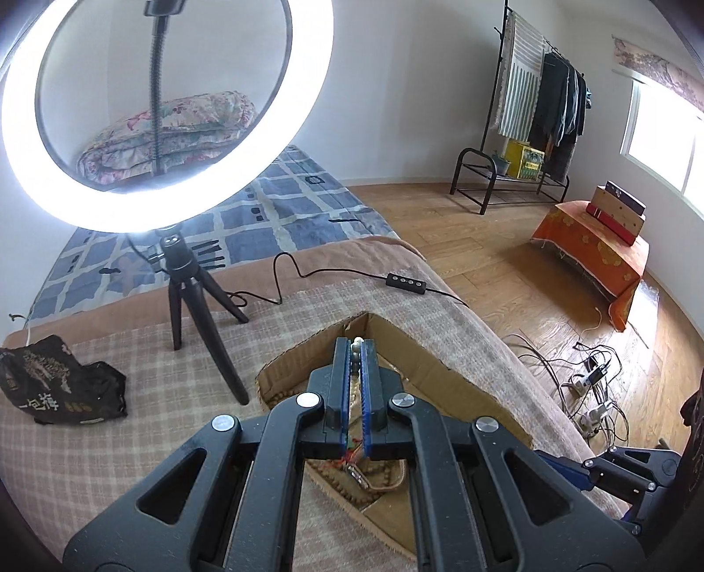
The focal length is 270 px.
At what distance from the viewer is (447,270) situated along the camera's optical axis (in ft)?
3.557

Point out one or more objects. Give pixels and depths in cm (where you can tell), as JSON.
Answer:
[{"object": "black printed bag", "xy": [53, 387]}, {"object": "black tripod", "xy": [193, 299], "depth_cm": 23.0}]

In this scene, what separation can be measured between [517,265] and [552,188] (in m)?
1.972

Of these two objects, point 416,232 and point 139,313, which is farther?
point 416,232

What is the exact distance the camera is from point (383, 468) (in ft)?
0.740

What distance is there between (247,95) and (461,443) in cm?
152.4

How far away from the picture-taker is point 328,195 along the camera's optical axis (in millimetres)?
795

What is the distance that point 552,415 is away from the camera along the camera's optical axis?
0.271m

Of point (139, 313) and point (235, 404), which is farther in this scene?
point (139, 313)

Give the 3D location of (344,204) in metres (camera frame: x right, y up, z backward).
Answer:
(-0.023, 0.204, -0.745)

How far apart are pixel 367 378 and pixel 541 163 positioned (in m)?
2.396

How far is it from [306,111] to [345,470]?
1.025 ft

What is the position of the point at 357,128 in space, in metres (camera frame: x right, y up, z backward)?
(0.024, 0.901, -1.472)

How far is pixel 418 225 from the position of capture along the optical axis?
1.368 metres

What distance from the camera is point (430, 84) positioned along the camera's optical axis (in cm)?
141.5

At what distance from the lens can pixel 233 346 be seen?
337mm

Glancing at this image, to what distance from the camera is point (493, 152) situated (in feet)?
5.896

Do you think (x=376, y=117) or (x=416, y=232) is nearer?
(x=416, y=232)
